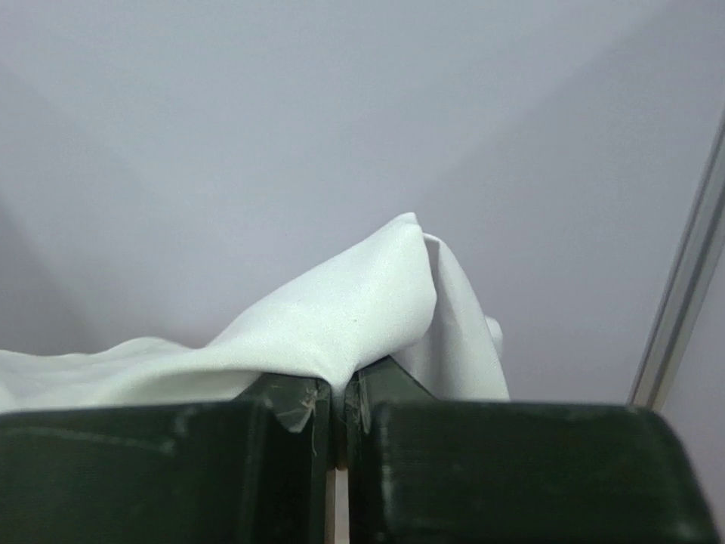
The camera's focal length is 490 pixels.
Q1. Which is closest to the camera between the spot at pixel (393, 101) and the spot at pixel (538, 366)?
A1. the spot at pixel (393, 101)

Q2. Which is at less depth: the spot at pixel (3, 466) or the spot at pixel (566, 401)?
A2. the spot at pixel (3, 466)

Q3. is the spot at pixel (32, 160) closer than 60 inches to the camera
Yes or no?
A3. yes

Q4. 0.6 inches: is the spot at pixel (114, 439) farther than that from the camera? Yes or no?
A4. yes

